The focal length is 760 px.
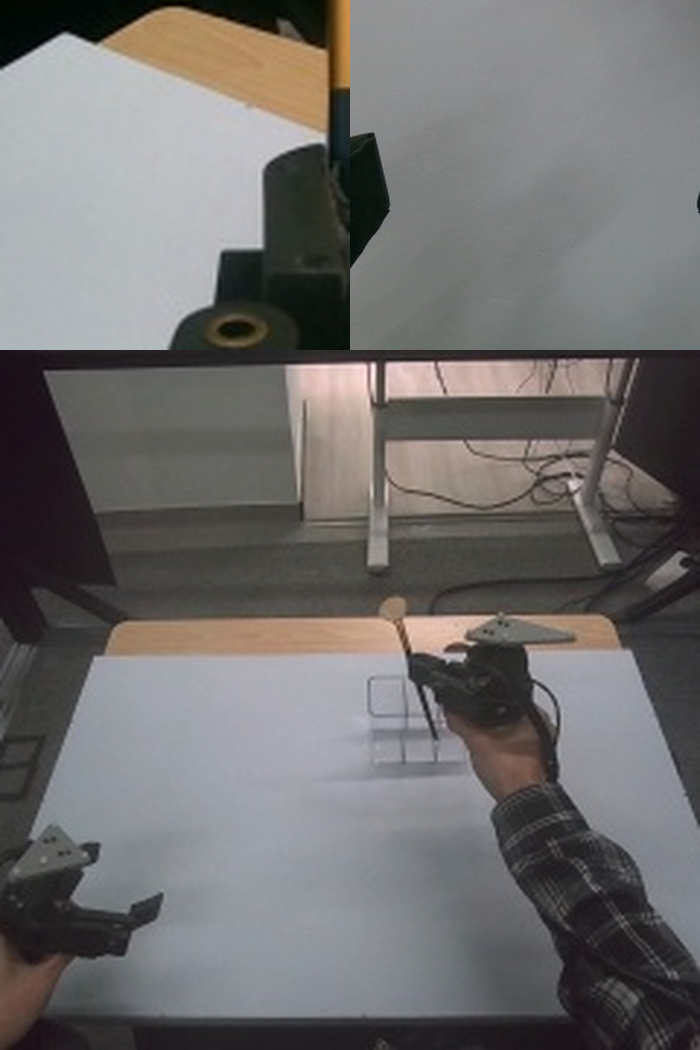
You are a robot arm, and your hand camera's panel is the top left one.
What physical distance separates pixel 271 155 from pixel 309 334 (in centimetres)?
35.2

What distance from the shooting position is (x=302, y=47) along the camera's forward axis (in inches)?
21.56

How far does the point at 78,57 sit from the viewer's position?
0.560 meters

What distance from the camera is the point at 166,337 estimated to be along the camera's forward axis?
340mm

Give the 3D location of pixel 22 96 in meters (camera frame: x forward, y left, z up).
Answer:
(0.537, 0.101, 0.054)

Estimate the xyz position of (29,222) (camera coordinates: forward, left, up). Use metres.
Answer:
(0.429, 0.077, -0.026)

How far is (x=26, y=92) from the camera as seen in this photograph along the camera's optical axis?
1.767 feet

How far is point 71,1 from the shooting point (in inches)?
48.23

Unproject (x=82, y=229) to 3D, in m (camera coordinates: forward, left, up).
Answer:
(0.413, 0.047, -0.029)

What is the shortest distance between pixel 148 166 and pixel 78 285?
0.092 meters

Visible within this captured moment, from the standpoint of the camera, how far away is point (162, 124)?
472mm

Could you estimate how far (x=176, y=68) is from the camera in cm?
56.2

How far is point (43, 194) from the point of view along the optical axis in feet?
1.459

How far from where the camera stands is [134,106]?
495 millimetres
